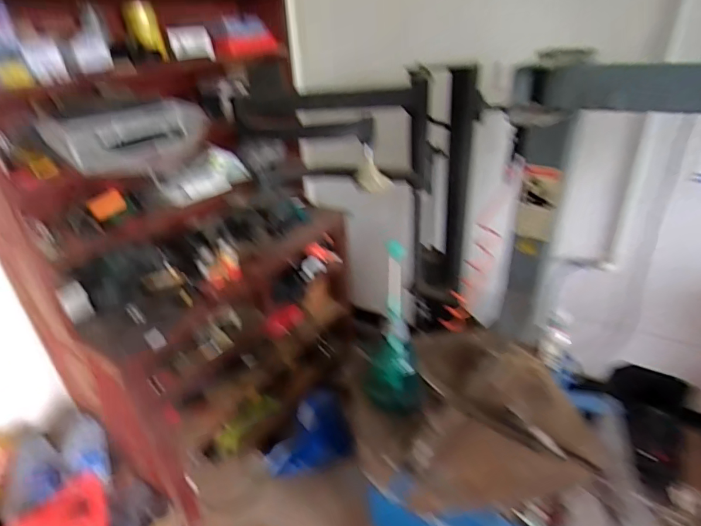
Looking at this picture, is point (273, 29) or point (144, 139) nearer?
point (144, 139)

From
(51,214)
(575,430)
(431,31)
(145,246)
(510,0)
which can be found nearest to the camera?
(575,430)

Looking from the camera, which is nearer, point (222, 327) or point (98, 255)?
point (98, 255)

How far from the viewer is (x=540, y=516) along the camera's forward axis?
1032 millimetres

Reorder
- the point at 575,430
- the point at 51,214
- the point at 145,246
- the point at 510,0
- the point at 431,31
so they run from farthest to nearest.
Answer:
1. the point at 431,31
2. the point at 510,0
3. the point at 145,246
4. the point at 51,214
5. the point at 575,430

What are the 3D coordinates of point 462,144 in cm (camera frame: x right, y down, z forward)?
(35.7, -37.8, 139.5)

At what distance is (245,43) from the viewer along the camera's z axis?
154.5 centimetres

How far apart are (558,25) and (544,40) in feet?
0.201

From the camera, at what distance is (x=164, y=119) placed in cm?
118.8

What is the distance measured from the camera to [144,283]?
1263 mm

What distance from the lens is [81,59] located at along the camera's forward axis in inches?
44.39

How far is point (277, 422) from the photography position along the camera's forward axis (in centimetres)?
177.1

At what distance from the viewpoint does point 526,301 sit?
4.572ft

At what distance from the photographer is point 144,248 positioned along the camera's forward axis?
129.2 cm

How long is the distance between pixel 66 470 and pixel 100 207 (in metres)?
0.747

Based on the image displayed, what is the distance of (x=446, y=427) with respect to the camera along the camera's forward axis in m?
1.008

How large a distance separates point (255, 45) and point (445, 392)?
4.389 feet

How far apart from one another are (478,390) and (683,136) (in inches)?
38.44

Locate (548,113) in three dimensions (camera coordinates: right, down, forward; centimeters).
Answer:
(46.9, -35.4, 103.6)

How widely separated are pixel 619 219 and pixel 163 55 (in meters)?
1.625

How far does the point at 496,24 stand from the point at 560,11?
208 millimetres

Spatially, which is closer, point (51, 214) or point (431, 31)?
point (51, 214)

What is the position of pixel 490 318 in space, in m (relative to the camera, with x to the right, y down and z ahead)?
(0.477, 0.191, 1.491)
